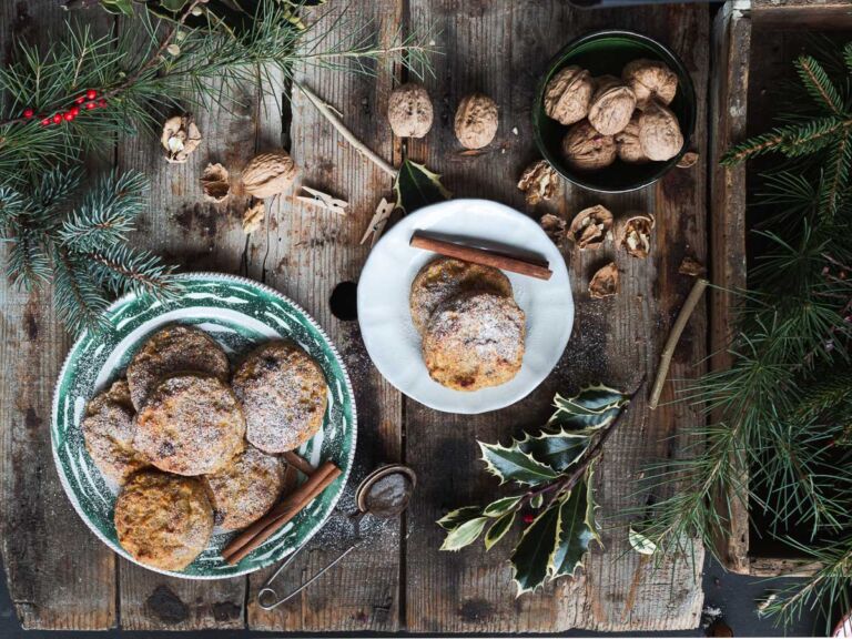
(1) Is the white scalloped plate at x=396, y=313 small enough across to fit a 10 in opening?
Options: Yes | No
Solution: Yes
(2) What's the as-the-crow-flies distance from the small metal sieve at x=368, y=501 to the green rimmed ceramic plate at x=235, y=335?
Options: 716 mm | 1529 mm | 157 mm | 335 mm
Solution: 157 mm
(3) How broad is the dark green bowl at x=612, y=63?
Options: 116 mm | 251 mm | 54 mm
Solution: 116 mm
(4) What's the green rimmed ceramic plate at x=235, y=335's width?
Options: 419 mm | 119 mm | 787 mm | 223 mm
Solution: 223 mm
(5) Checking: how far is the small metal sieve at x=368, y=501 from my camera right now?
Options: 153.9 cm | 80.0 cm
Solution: 80.0 cm
